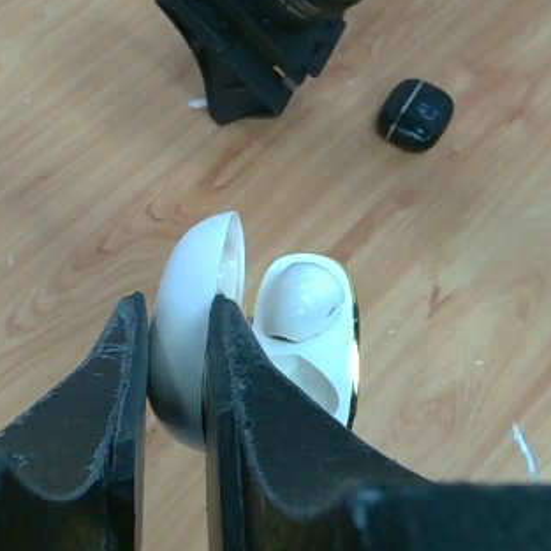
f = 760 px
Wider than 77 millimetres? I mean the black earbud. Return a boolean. false
